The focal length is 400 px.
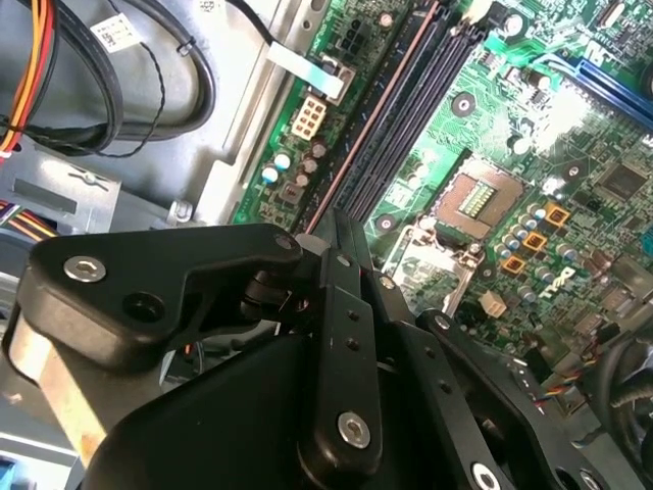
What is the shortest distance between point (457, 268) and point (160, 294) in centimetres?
20.2

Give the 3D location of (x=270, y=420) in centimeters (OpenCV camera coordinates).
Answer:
(-0.9, 2.9, 6.6)

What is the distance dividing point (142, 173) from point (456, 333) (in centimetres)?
19.5

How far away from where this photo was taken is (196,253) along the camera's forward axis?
0.288 feet

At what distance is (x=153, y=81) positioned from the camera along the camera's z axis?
0.679 ft

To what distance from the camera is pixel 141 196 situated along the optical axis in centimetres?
23.6

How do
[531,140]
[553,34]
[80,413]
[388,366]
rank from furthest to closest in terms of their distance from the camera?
1. [531,140]
2. [553,34]
3. [388,366]
4. [80,413]

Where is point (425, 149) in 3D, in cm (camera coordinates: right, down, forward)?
(5.3, -5.0, 21.2)

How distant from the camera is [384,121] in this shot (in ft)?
0.663

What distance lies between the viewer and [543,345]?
271 mm

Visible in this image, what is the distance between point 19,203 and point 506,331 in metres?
0.288

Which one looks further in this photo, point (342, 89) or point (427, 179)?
point (427, 179)

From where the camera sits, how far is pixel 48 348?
0.216 feet

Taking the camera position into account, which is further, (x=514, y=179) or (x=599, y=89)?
(x=514, y=179)

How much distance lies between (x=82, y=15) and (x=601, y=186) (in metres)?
0.282

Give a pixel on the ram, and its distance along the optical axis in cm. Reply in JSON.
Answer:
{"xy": [351, 153], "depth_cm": 18.0}

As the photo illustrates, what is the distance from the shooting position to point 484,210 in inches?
8.99

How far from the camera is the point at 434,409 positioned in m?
0.074
